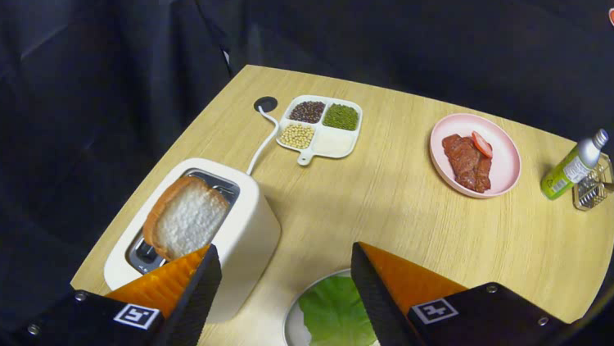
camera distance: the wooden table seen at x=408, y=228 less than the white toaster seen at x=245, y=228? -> No.
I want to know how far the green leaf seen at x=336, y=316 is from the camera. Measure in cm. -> I'd estimate 30.3 centimeters.
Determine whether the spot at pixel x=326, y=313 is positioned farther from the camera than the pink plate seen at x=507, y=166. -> No.
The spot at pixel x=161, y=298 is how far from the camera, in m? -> It's roughly 0.085 meters from the lens.
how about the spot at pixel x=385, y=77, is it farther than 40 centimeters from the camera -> Yes.
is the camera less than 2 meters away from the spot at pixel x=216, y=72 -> Yes.
